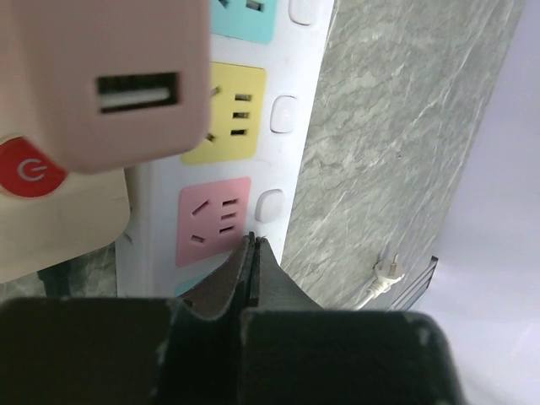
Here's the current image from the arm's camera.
Query: From the camera, how far is the spot at (x=161, y=253)? I need it in inches.
Result: roughly 4.8 inches
Query: Which is nearer in depth, the spot at (x=481, y=347) or the spot at (x=197, y=219)?
Result: the spot at (x=197, y=219)
Query: Where along the depth axis is the pink socket at pixel (x=213, y=222), counting from the camera? I need it in inches.
Result: roughly 5.2 inches
Query: Determine whether the spot at (x=245, y=102) or the spot at (x=405, y=300) is closer to the camera.
Result: the spot at (x=245, y=102)
Query: How far is the spot at (x=387, y=166) from where the picture was taken? I need it in inches.
Result: roughly 11.9 inches
Query: Given 2.1 inches, is the spot at (x=265, y=49) nearer the camera than that? Write 1 for yes and 0 for no.
Result: 0
